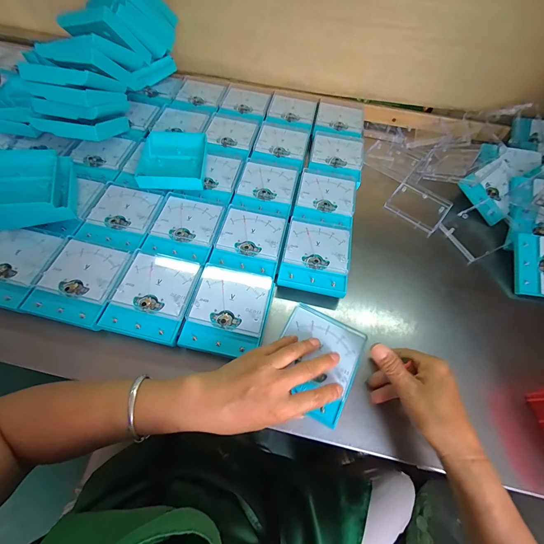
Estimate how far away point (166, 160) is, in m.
0.457
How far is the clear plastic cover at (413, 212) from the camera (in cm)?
51.1
